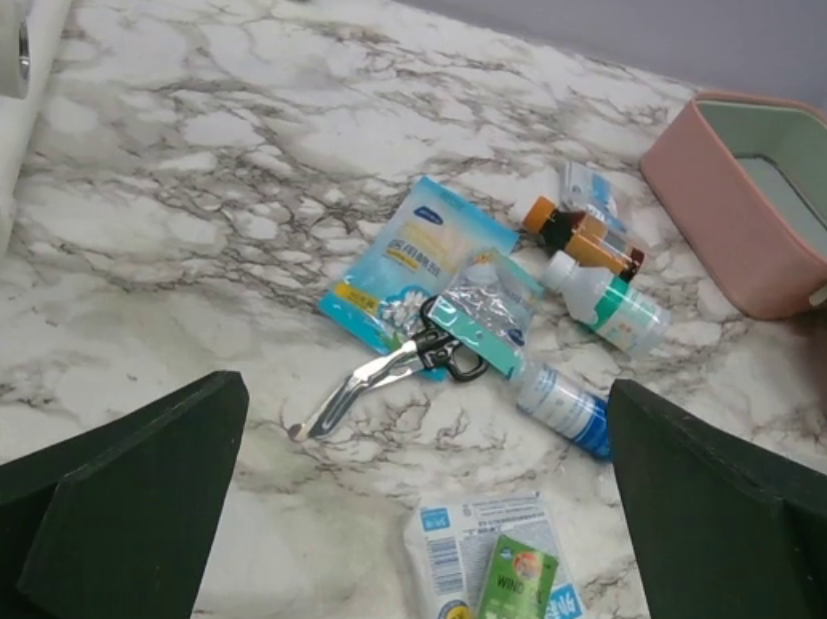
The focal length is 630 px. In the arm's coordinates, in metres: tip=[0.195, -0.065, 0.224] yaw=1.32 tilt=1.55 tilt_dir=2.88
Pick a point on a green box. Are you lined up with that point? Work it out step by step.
Green box: pixel (509, 599)
Spot straight below the gripper: (279, 608)
Error right in the image ≈ 0.111 m
Error up in the image ≈ 0.007 m
Image right, in the arm's axes = (cos(yaw), sin(yaw)) = (cos(1.32), sin(1.32)) = (0.248, 0.969)
Image up, in the arm's axes = (-sin(yaw), cos(yaw)) = (-0.969, 0.248)
Move = error right × image right + error up × image up = 0.111 × (0.248, 0.969) + 0.007 × (-0.969, 0.248) = (0.021, 0.109) m
Target = tip + move = (0.195, -0.065) + (0.021, 0.109) = (0.216, 0.044) m
Length of the move = √(0.021² + 0.109²) = 0.111 m
Lined up (within 0.02 m)? 0.111 ≥ 0.02, so no
